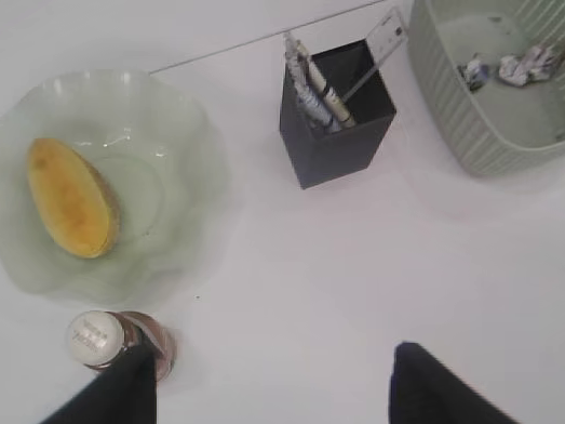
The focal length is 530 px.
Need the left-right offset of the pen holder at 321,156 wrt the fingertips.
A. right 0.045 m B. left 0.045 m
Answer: A
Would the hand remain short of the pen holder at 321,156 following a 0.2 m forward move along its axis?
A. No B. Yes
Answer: B
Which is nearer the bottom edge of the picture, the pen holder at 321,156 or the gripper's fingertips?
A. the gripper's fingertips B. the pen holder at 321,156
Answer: A
